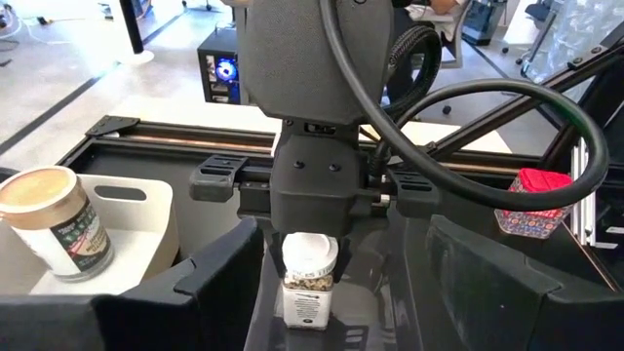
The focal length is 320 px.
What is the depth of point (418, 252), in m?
0.413
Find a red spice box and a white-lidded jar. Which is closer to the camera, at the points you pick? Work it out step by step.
Red spice box: pixel (533, 224), depth ~ 40.5 cm
White-lidded jar: pixel (308, 249), depth ~ 25.6 cm
Comparison: 25.6 < 40.5
Answer: white-lidded jar
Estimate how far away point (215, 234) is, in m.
0.398
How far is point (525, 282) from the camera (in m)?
0.063
